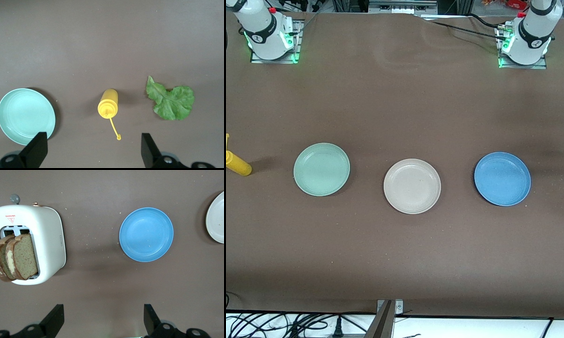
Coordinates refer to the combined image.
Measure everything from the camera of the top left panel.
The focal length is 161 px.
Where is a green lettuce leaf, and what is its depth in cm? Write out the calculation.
Pixel: (171, 102)
Edges: (147, 94), (191, 107)
Span in the image = sqrt((191 - 147)^2 + (107 - 94)^2) = 46 px
Physical span ≈ 14.2 cm
Distance from the camera = focal length * physical span / span in the image = 161 * 14.2 / 46 = 49.7 cm
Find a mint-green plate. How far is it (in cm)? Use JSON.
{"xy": [25, 116], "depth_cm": 54.6}
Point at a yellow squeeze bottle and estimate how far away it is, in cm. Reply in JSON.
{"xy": [107, 103], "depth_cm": 37.0}
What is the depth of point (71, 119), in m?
0.540
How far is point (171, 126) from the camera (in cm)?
51.6
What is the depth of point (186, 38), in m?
0.473
